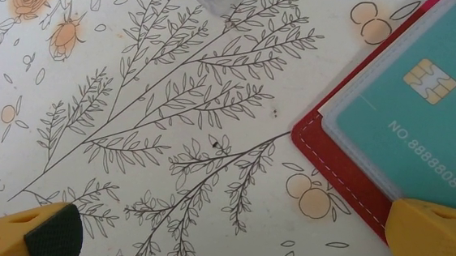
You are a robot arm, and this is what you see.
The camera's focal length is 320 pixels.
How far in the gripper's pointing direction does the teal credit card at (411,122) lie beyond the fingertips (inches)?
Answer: 0.5 in ahead.
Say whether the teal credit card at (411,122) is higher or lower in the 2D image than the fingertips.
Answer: In the 2D image, the teal credit card at (411,122) appears higher than the fingertips.
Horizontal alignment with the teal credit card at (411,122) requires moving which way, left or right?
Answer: From what I can see, right.
